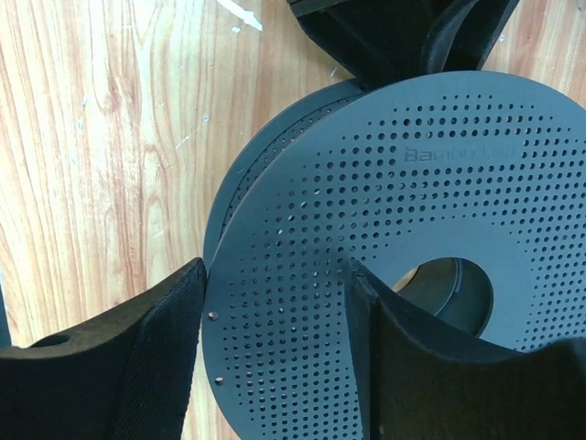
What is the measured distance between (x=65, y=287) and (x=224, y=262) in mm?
113

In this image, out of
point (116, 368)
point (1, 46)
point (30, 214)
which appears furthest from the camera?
point (30, 214)

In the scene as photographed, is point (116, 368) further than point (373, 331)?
No

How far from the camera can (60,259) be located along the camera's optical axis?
0.637 feet

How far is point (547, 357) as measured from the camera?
36 millimetres

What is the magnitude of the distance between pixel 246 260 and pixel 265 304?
0.061ft

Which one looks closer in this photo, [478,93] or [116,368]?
[116,368]

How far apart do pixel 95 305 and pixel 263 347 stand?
108 mm

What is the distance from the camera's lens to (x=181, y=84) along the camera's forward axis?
0.586ft

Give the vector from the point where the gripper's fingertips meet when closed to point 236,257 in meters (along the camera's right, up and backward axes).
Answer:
(-0.013, 0.006, 0.013)

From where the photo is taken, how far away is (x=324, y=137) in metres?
0.129

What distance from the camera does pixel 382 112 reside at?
130 millimetres

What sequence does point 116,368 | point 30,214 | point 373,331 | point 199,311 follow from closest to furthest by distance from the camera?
point 116,368, point 373,331, point 199,311, point 30,214

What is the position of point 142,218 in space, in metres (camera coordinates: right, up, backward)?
(-0.075, 0.001, -0.195)

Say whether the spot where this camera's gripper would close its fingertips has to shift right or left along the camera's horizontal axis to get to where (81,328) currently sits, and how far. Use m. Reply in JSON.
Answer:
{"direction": "left", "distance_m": 0.039}

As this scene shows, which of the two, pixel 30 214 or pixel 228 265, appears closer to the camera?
pixel 228 265

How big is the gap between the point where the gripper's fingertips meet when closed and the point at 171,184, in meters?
0.078

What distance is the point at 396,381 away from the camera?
0.074 meters

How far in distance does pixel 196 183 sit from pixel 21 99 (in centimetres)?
8.2

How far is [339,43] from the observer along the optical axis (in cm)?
16.4

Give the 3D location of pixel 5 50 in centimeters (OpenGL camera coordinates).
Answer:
(-12.0, 7.0, -16.1)

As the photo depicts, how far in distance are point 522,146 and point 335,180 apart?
0.072 m

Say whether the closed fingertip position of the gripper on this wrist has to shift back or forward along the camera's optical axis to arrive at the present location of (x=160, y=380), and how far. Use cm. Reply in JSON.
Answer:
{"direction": "back", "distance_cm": 5.7}

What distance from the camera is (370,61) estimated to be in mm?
167

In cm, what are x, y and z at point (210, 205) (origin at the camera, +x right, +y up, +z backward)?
(-4.2, 0.7, -20.0)

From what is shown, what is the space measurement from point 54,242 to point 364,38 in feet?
0.559

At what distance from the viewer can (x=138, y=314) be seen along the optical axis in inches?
3.53
